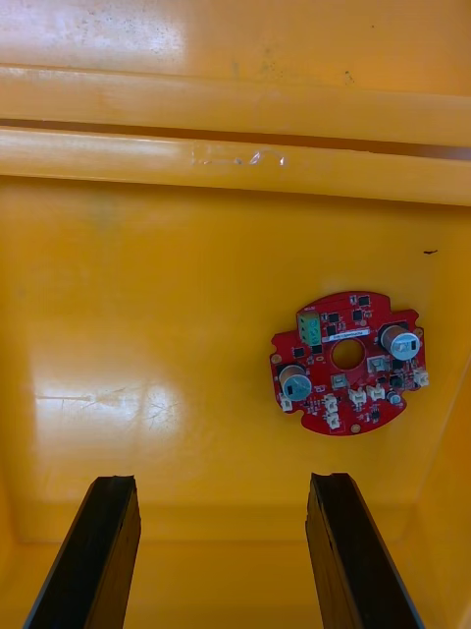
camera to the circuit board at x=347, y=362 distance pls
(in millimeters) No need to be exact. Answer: 232
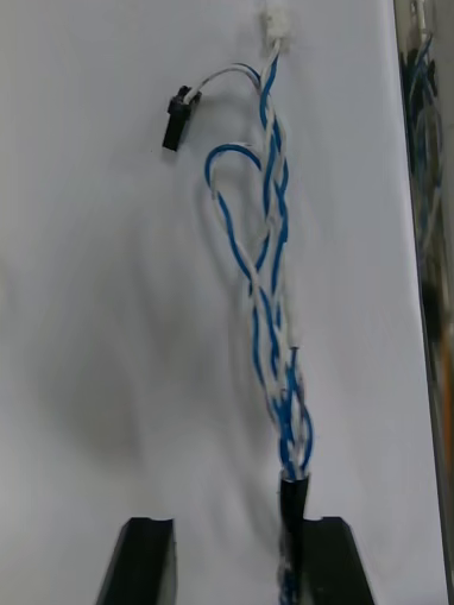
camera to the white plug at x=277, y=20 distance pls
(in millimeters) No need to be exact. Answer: 95
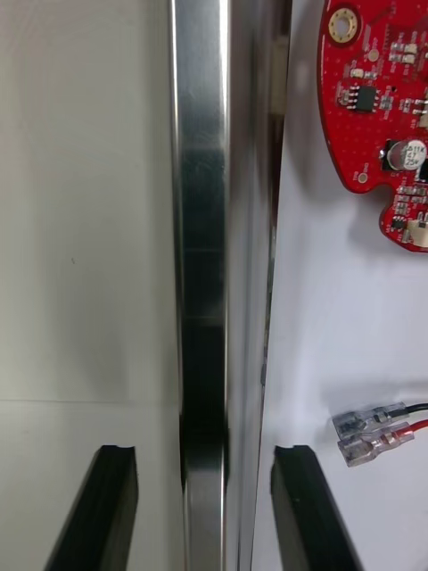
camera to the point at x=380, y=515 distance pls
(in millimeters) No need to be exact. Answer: 126
